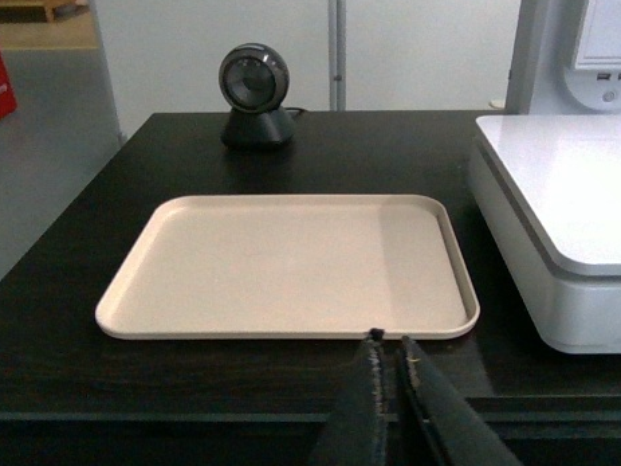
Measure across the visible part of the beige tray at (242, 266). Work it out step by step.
True size ≈ 30.5 cm
Edges: (121, 266), (464, 266)
Apparent size = 464 - 121 = 343 px
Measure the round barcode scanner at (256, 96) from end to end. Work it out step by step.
True size ≈ 13.7 cm
Edges: (254, 43), (258, 149)
Apparent size = √((258 - 254)² + (149 - 43)²) = 106 px
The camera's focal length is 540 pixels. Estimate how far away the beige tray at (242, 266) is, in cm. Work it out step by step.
Distance = focal length · true size / apparent size = 540 · 30.5 / 343 = 48.0 cm
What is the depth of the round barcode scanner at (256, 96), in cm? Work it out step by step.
Distance = focal length · true size / apparent size = 540 · 13.7 / 106 = 69.8 cm
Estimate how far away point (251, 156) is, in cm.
71.9
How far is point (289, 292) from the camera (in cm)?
46.5
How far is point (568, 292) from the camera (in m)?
0.354
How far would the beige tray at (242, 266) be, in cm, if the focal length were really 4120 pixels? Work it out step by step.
Distance = focal length · true size / apparent size = 4120 · 30.5 / 343 = 366.4 cm
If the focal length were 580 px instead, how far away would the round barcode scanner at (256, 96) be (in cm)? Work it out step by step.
Distance = focal length · true size / apparent size = 580 · 13.7 / 106 = 75.0 cm
